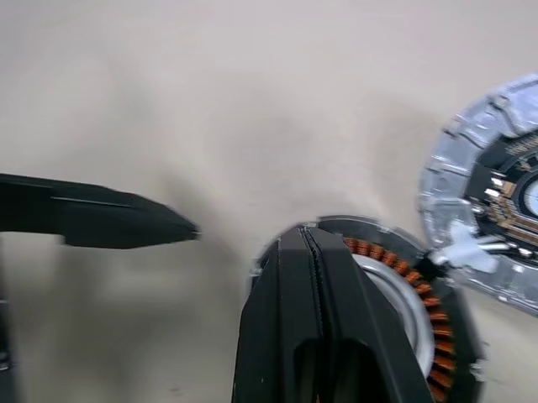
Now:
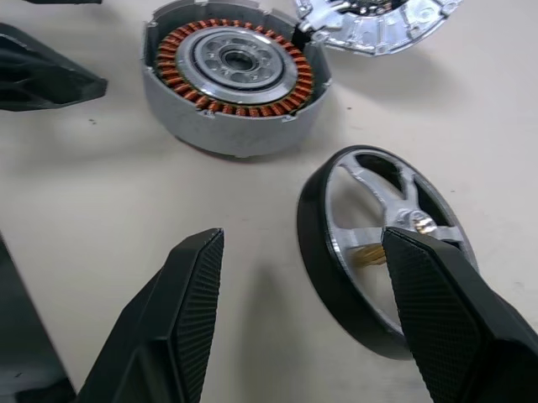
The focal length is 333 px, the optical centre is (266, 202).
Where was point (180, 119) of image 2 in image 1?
out of view
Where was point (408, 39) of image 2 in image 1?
out of view
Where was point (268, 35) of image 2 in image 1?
[389, 262]
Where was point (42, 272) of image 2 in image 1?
out of view
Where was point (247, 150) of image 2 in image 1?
out of view
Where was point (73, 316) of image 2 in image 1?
out of view
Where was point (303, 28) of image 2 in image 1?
[437, 261]
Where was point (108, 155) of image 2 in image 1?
out of view
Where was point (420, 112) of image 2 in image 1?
out of view
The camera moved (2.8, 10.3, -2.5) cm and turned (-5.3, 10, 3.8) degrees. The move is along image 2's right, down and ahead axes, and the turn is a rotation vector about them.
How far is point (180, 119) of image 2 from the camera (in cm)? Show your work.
In image 1: out of view, so can't triangulate
Estimated depth ≈ 14.3 cm
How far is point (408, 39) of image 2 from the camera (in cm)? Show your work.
In image 1: out of view, so can't triangulate
Estimated depth ≈ 16.5 cm
